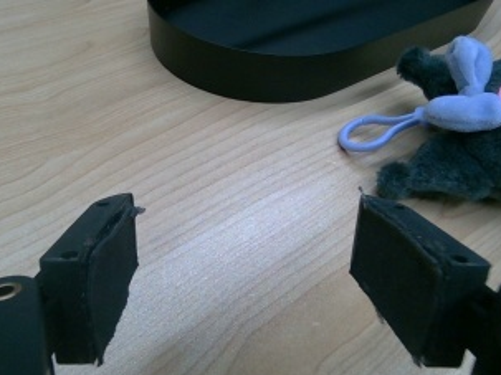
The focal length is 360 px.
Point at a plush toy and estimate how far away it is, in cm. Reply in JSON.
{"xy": [490, 156], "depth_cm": 14.9}
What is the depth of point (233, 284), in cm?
13.9
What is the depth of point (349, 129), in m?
0.192
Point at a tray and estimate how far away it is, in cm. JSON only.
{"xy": [233, 37], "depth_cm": 25.0}
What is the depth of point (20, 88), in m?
0.208
